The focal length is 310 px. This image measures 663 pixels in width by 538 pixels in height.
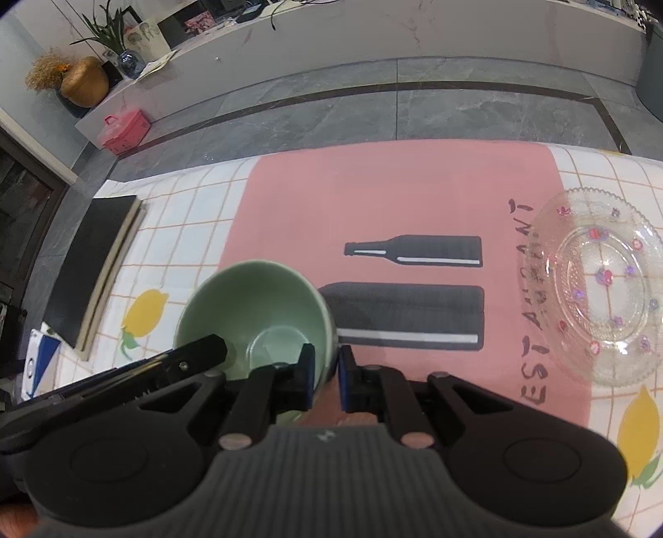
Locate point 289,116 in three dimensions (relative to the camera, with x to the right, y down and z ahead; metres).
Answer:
(-0.132, -0.578, 0.997)

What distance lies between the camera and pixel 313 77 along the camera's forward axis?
1072 millimetres

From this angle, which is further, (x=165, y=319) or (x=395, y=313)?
(x=165, y=319)

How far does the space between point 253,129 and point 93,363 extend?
0.996 meters

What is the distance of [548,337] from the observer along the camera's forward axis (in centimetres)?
16.2

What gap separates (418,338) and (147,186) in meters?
0.403

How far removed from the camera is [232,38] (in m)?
0.954

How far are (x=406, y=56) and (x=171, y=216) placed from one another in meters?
1.130

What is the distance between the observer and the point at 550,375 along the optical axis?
0.502ft

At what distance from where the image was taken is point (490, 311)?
0.182 m

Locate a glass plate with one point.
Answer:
[597,286]

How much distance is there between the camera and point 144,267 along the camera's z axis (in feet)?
0.999

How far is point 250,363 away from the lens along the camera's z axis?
0.587 feet

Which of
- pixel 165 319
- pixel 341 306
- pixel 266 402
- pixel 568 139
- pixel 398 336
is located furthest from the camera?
pixel 568 139

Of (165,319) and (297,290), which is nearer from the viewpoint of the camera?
(297,290)

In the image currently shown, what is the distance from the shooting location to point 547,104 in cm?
69.4

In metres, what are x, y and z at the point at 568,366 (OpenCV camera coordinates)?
(0.156, 0.057, 0.150)

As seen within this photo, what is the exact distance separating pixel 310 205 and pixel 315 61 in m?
1.141
